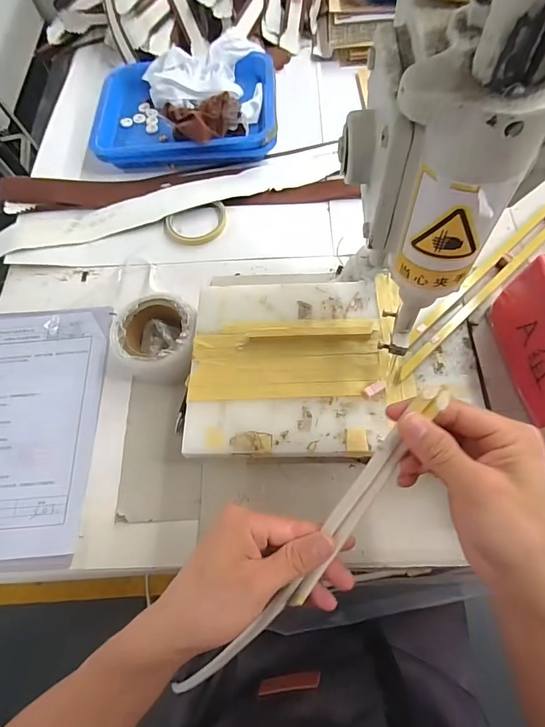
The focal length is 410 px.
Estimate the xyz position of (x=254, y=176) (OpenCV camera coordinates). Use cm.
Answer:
(-2.6, -28.2, 62.2)

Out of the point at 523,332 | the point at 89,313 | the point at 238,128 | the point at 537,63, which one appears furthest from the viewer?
the point at 238,128

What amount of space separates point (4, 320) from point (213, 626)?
494 mm

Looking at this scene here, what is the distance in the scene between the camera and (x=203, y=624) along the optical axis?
243mm

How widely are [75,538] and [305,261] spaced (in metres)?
0.436

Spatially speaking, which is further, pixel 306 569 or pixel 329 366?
pixel 329 366

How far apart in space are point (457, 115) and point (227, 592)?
0.282 m

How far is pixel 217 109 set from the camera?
1.951 ft

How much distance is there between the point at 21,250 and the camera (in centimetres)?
58.7

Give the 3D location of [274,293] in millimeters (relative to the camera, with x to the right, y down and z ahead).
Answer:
(4, -80, 472)

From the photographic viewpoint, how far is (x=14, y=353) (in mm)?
527

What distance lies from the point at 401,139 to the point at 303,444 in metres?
0.267

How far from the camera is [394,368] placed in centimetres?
41.6

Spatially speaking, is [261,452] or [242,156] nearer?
[261,452]

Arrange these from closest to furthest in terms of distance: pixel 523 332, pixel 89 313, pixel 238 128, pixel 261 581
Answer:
pixel 261 581 < pixel 523 332 < pixel 89 313 < pixel 238 128

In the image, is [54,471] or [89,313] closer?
[54,471]

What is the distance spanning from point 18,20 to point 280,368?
2.130 metres

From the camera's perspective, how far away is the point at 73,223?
2.003 feet

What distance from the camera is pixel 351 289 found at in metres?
0.465

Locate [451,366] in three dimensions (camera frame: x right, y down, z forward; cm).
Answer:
(18.4, 0.3, 41.2)

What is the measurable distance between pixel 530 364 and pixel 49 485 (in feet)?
1.673

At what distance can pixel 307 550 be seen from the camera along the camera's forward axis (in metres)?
0.274

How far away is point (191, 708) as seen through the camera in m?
0.459
